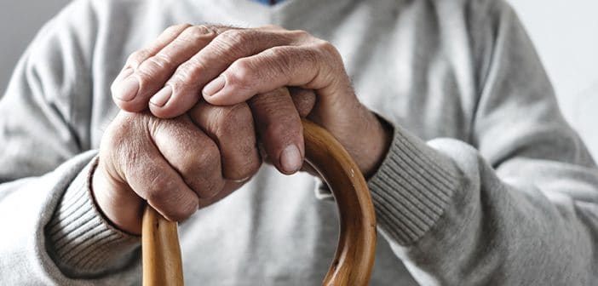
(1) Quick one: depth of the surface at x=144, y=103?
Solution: 28.5 inches
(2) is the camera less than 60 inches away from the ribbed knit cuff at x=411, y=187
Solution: yes
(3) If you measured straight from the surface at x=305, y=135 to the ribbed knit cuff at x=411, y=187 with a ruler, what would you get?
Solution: 6.4 inches
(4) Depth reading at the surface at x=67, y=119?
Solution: 43.4 inches
